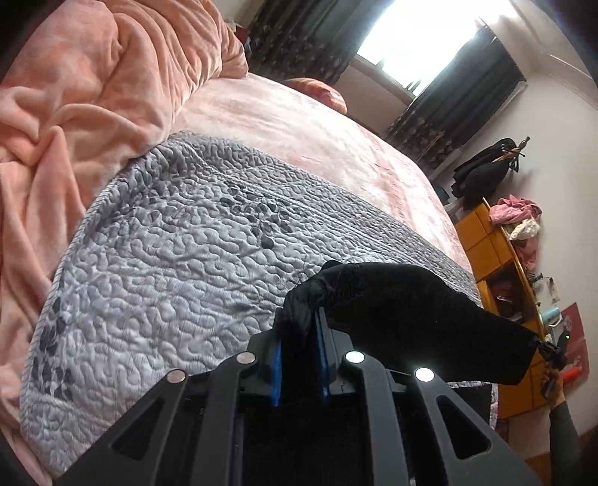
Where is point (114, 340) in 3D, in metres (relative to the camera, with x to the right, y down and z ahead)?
(-0.226, 0.106, 0.198)

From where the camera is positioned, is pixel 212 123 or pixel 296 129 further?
pixel 296 129

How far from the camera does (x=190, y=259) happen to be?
0.310 meters

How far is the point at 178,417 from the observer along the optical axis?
0.154 ft

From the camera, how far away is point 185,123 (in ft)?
1.574

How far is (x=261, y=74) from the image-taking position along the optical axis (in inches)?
86.35

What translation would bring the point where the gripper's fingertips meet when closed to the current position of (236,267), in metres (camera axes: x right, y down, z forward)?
(-0.094, -0.014, 0.213)

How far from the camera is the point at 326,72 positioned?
214.7 centimetres

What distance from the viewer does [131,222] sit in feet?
0.938

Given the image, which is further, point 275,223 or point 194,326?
point 275,223

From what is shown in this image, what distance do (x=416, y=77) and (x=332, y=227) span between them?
10.841 feet

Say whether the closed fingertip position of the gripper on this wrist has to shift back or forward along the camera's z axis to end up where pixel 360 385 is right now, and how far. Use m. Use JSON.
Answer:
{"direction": "back", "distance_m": 0.066}

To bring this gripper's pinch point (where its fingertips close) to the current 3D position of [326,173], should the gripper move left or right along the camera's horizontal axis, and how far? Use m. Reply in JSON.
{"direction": "right", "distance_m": 0.083}

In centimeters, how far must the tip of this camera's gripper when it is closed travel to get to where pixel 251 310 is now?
20.6

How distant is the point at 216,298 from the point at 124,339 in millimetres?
144

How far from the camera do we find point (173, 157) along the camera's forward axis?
0.347 meters

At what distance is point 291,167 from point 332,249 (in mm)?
252

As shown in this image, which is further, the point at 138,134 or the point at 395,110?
the point at 395,110

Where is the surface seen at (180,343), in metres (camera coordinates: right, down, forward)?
(-0.148, 0.112, 0.245)

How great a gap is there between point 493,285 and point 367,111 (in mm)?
2670

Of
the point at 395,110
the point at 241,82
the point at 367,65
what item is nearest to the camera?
the point at 241,82

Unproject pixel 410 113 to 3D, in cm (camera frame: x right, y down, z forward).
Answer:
(153.8, -193.8, 244.7)

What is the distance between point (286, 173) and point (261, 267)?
282 mm

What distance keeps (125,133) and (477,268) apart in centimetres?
267.7

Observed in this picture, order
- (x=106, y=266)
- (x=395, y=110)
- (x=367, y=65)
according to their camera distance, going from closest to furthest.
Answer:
(x=106, y=266) → (x=367, y=65) → (x=395, y=110)

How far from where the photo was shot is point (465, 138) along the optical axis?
8.319 ft

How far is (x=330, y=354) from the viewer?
80mm
